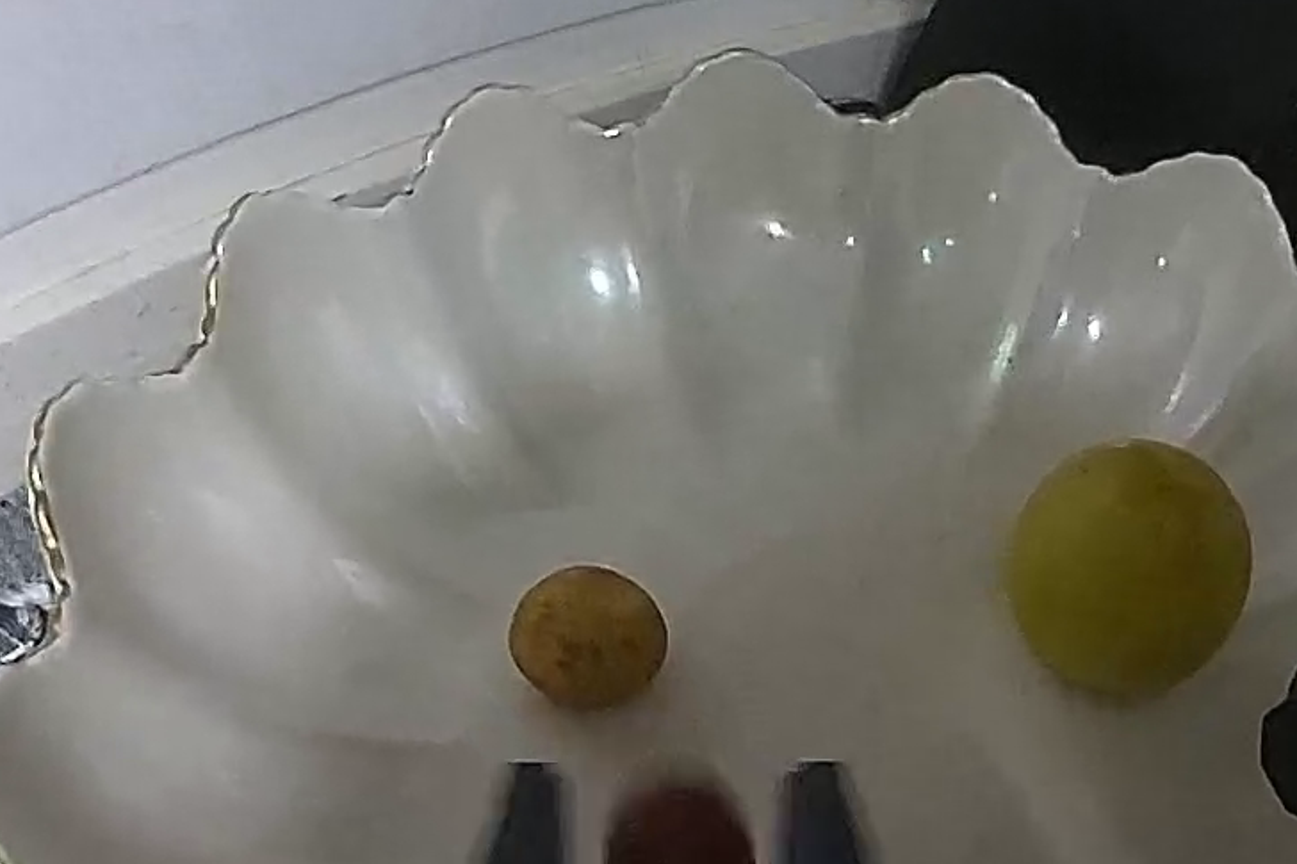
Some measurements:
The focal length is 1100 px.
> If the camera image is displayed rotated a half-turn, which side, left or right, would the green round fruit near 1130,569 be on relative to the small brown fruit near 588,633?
Left.
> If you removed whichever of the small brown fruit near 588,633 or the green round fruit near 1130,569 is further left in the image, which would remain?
The green round fruit.
